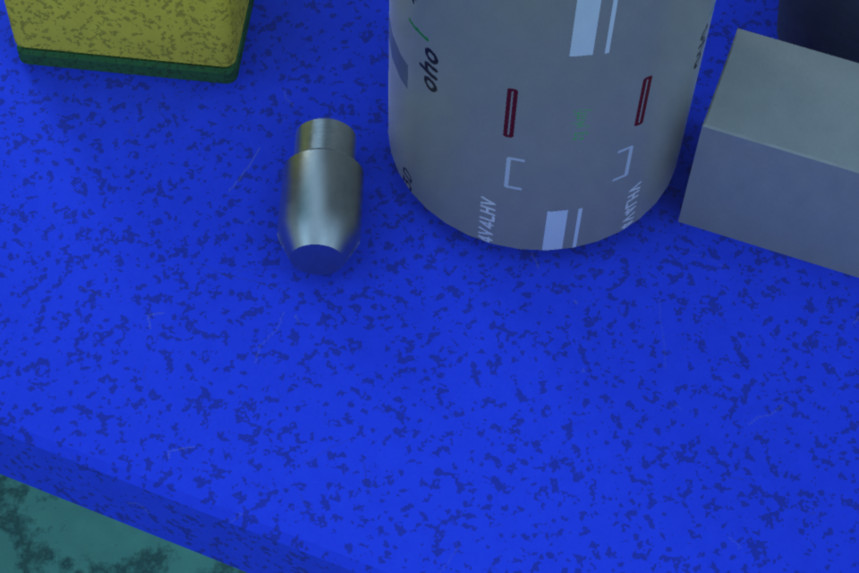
From the viewpoint of this shot, is the plug at x=321, y=198 under 0.72 m away?
=> yes
From the viewpoint of this shot, is the spot at pixel x=727, y=477 under 0.7 m away?
=> yes
From the viewpoint of this shot, is the spot at pixel x=7, y=303 under 1 m away?
=> yes
From the viewpoint of this shot, is the spot at pixel x=705, y=195 under 0.23 m away?
=> no
From the viewpoint of this shot, is the spot at pixel x=850, y=542 under 0.6 m away?
=> yes
From the viewpoint of this shot, is the spot at pixel x=577, y=29 under 0.69 m away?
=> yes
